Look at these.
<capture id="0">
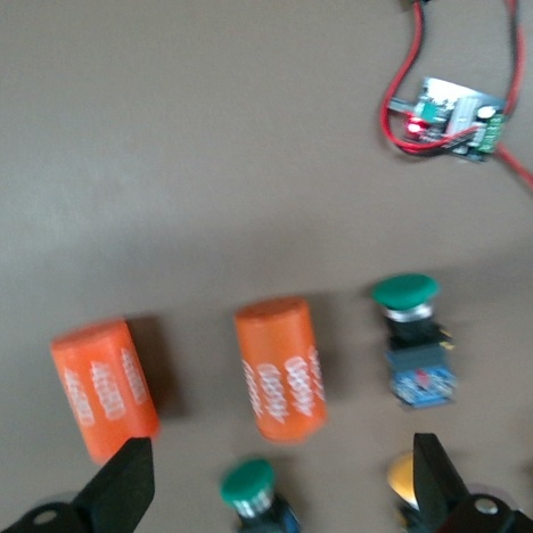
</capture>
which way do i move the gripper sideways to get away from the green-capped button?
left

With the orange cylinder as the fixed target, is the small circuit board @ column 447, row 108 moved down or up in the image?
down

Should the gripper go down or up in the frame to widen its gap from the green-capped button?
down

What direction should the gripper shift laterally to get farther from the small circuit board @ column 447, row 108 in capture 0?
left

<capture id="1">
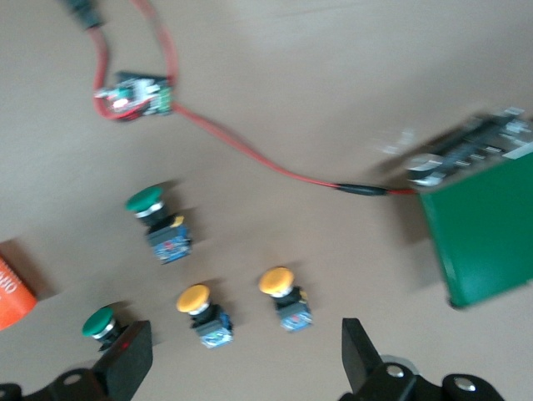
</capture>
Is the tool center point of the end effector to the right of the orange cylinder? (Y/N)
Y

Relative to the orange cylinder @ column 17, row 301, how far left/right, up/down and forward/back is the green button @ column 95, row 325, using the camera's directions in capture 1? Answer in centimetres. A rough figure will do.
right by 7; down by 4; forward by 2

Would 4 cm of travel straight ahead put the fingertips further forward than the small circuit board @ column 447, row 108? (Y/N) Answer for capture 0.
N

